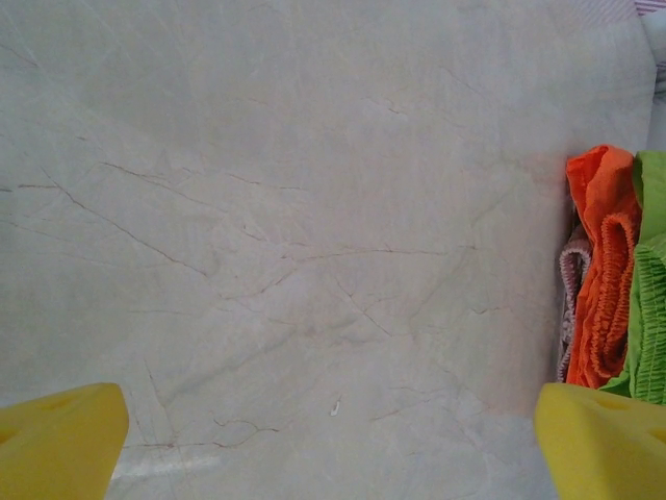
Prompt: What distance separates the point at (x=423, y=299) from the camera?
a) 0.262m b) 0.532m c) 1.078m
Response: a

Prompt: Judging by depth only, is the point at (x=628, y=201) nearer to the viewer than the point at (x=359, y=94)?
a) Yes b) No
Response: b

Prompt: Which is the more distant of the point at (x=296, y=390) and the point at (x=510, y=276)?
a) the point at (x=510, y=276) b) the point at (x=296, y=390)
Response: a

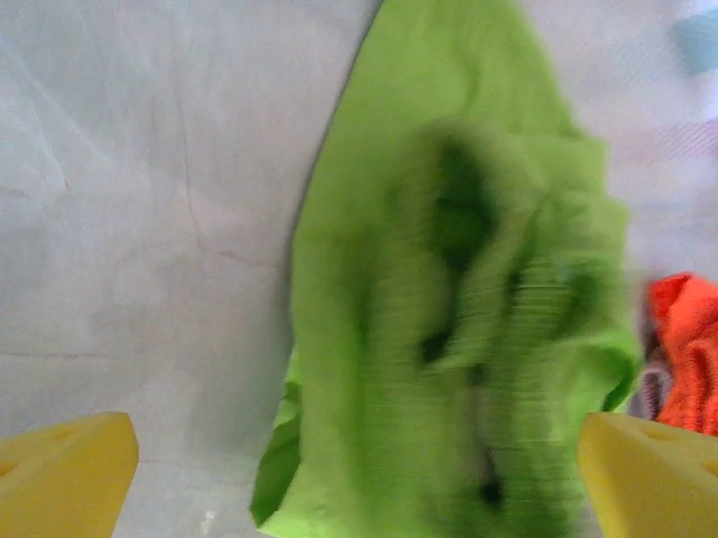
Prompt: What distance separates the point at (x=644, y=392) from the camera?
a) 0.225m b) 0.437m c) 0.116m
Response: b

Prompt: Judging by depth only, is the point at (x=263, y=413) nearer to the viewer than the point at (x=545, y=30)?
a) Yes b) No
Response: a

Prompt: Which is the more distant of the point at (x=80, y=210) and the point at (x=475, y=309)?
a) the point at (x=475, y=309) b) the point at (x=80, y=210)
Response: a

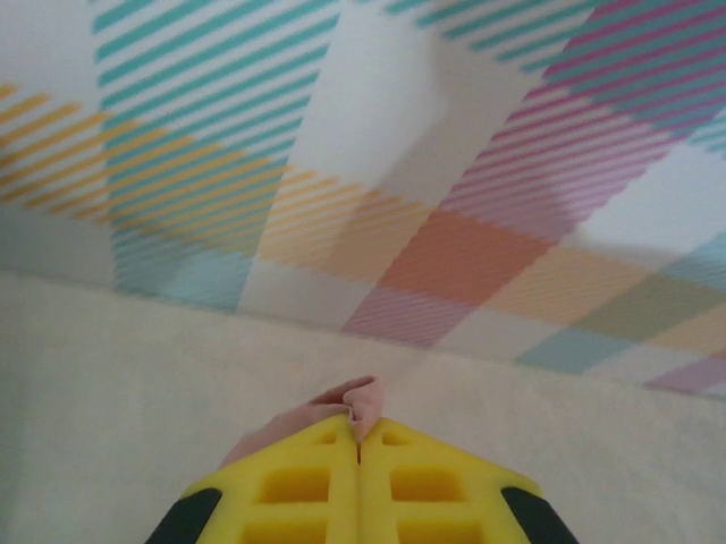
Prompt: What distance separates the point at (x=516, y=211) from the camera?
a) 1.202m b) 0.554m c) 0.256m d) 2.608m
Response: c

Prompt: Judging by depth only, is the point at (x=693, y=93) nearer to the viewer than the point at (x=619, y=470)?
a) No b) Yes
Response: b

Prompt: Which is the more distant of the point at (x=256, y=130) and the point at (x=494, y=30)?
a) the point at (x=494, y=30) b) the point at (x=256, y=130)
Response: b

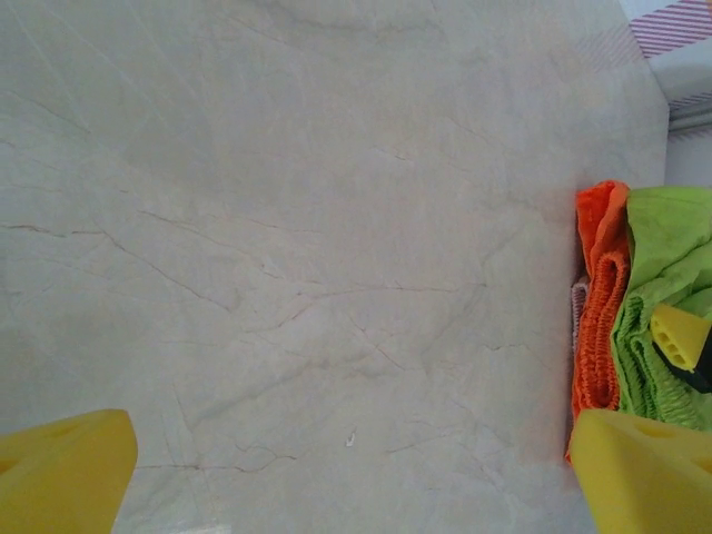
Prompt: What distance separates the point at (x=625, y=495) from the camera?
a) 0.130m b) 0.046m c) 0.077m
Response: c

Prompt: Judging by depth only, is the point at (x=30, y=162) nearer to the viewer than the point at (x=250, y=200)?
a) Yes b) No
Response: a

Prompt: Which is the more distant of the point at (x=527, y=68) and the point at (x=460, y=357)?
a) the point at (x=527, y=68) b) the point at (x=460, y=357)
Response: a

